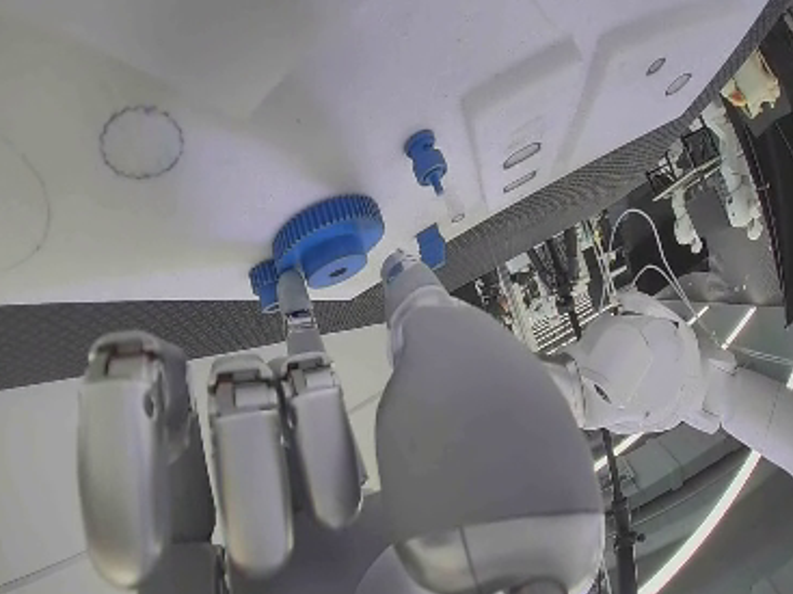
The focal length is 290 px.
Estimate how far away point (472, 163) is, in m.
0.144
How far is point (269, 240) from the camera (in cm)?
13.6
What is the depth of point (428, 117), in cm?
10.1
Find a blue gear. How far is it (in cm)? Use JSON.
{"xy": [331, 238], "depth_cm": 13.5}
